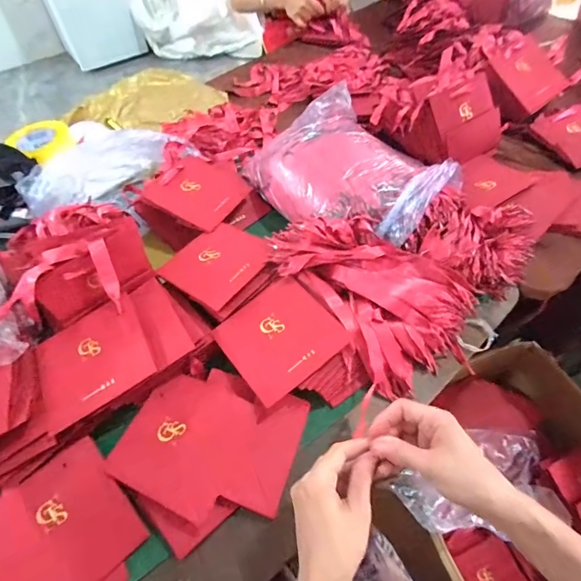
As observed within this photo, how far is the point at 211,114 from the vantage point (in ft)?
2.935

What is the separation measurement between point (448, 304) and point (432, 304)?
2.8cm

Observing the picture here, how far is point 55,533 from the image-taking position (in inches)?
16.55

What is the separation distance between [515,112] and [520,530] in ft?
2.583

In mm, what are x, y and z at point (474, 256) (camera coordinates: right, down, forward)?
(273, -51, 587)

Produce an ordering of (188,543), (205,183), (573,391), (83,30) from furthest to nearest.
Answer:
(83,30), (573,391), (205,183), (188,543)

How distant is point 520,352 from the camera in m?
0.853

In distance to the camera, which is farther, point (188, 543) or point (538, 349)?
point (538, 349)

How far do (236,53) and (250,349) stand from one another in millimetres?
2046

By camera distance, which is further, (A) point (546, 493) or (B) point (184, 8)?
(B) point (184, 8)

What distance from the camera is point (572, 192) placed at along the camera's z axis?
2.221ft

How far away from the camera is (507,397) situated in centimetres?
89.8

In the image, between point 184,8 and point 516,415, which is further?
point 184,8

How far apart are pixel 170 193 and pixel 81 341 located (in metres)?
0.286

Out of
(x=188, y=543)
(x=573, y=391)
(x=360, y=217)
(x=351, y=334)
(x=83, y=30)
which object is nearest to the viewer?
(x=188, y=543)

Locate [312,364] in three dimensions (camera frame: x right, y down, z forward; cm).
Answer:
(2.8, 9.2, 49.3)

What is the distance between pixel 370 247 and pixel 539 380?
0.561 meters

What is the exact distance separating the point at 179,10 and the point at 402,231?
2.014 metres

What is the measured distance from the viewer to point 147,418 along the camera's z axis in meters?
0.491

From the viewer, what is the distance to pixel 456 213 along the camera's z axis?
0.606 metres

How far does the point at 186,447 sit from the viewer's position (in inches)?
18.35

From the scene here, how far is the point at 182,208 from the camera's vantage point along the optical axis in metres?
0.655

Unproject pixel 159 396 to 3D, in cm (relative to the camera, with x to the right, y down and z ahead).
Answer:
(-16.8, 13.6, 50.6)
